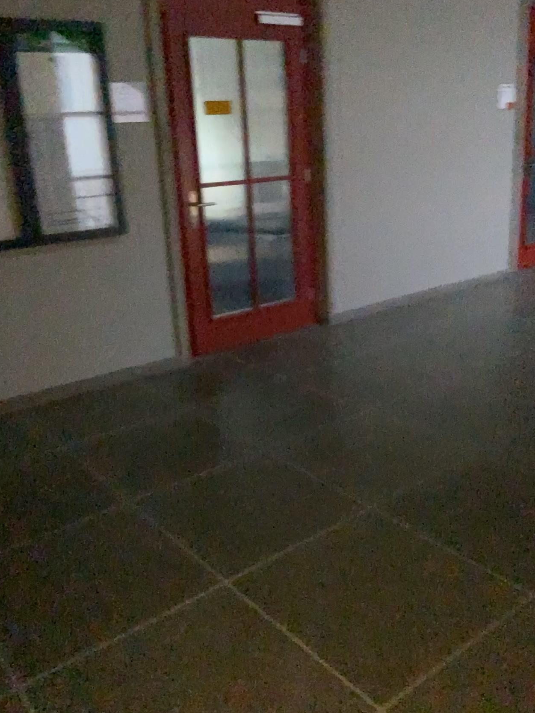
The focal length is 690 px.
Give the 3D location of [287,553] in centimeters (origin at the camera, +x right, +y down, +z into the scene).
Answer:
(7, 68, 241)

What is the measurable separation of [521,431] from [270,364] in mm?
1629

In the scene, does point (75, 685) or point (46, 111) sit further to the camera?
point (46, 111)

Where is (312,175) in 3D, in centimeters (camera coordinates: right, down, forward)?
(32, -131, 489)

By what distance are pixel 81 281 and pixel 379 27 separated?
2707mm

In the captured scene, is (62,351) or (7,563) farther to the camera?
(62,351)

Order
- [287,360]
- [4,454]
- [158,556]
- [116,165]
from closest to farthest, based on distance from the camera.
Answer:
1. [158,556]
2. [4,454]
3. [116,165]
4. [287,360]

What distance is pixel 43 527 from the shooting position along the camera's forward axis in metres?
2.63

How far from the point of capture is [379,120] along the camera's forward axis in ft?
16.0

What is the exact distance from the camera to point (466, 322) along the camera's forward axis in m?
4.93

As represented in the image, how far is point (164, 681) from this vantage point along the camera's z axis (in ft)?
6.16

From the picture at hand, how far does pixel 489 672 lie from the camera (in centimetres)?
185

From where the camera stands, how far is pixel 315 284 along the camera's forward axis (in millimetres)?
4973

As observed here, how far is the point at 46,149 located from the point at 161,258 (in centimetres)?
94

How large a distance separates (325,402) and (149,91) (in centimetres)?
204

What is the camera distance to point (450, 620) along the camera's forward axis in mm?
2037

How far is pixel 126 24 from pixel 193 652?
327 centimetres

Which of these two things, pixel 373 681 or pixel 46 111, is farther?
pixel 46 111

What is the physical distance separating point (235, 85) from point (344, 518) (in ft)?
9.82

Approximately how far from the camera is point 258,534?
2.53 meters

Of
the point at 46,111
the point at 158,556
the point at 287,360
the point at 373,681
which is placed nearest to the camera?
the point at 373,681

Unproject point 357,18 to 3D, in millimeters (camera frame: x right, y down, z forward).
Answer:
(611, -2298, 4561)

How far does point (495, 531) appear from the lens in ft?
8.07
